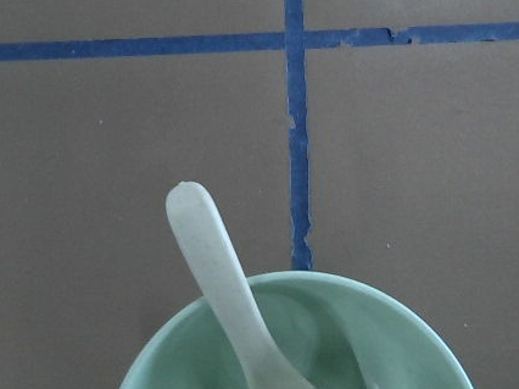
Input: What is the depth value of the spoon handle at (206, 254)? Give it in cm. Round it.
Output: Roughly 23 centimeters.
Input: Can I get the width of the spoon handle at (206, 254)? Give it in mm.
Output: Best guess: 18 millimeters.
